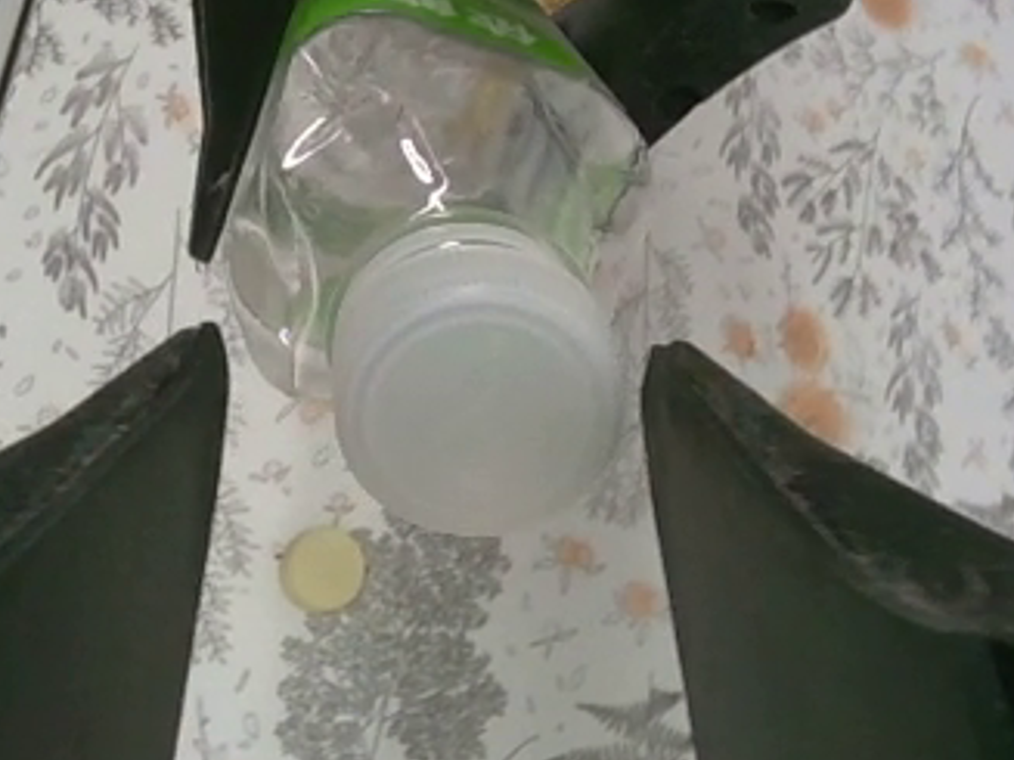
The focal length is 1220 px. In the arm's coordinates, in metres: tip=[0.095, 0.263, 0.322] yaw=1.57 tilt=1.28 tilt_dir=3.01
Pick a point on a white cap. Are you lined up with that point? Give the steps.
White cap: pixel (472, 386)
Where the gripper would land if it went straight down: (432, 366)
Gap right in the picture ≈ -0.002 m
Gap up in the picture ≈ -0.006 m
Picture right, in the arm's axes = (cos(yaw), sin(yaw)) = (cos(1.57), sin(1.57)) = (0.001, 1.000)
Picture up, in the arm's axes = (-sin(yaw), cos(yaw)) = (-1.000, 0.001)
Move = gap right × picture right + gap up × picture up = -0.002 × (0.001, 1.000) + (-0.006) × (-1.000, 0.001) = (0.006, -0.002) m
Goal = tip + move = (0.095, 0.263) + (0.006, -0.002) = (0.101, 0.261) m
Length of the move = √(0.006² + (-0.002)²) = 0.006 m
Lined up (within 0.02 m)? 0.006 < 0.02, so yes
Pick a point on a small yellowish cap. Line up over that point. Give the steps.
Small yellowish cap: pixel (333, 566)
Where the gripper would land if it went straight down: (432, 366)
Gap right in the picture ≈ 0.099 m, after correcting for the viewing angle (in raw pixels, the point is left of the landing spot)
Gap up in the picture ≈ 0.008 m, after correcting for the viewing angle (in raw pixels, the point is below the landing spot)
Picture right, in the arm's axes = (cos(yaw), sin(yaw)) = (cos(1.57), sin(1.57)) = (0.001, 1.000)
Picture up, in the arm's axes = (-sin(yaw), cos(yaw)) = (-1.000, 0.001)
Move = gap right × picture right + gap up × picture up = 0.099 × (0.001, 1.000) + 0.008 × (-1.000, 0.001) = (-0.008, 0.099) m
Goal = tip + move = (0.095, 0.263) + (-0.008, 0.099) = (0.087, 0.362) m
Length of the move = √((-0.008)² + 0.099²) = 0.099 m
Lined up already (within 0.02 m)? 0.099 ≥ 0.02, so no
